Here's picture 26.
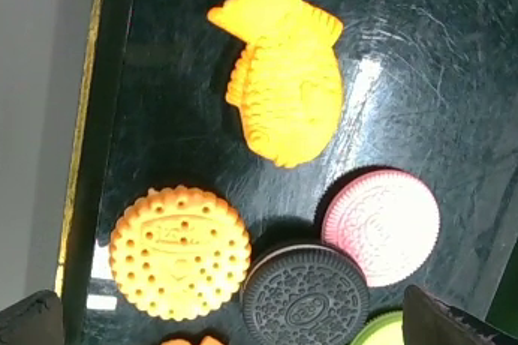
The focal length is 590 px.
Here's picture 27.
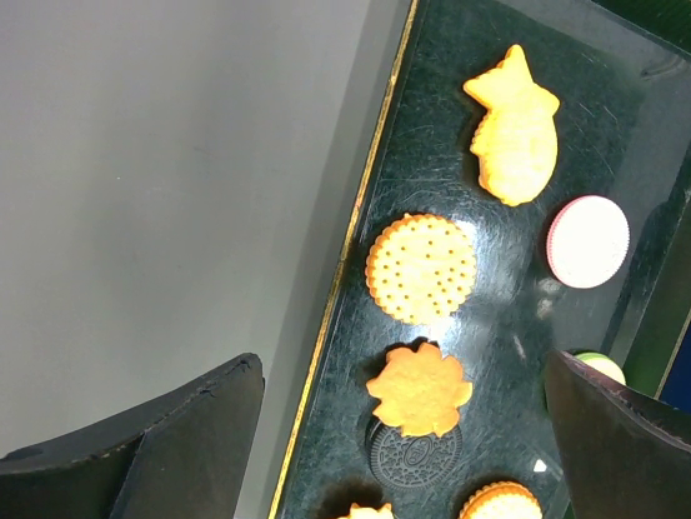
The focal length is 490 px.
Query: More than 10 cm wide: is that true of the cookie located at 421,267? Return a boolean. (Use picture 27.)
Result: false
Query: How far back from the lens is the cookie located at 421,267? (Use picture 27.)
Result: 21.0 cm
